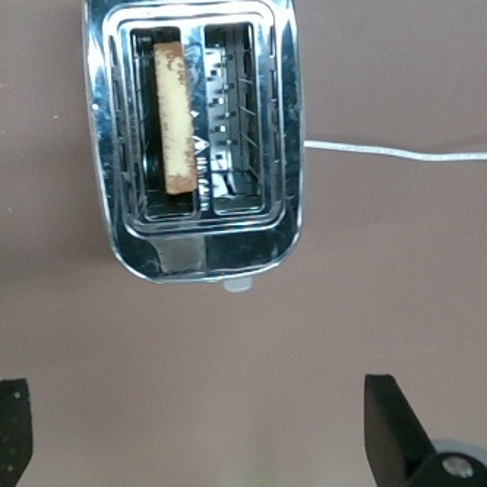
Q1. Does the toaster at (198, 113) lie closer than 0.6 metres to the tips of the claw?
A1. Yes

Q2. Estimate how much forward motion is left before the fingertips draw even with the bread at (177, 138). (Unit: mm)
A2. 259 millimetres

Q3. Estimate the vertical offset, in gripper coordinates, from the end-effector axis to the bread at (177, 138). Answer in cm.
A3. 6.1 centimetres up

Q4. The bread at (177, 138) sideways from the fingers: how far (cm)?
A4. 2.9 centimetres left

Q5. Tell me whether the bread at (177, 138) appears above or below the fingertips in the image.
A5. Above

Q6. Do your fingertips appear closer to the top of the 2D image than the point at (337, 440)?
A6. Yes

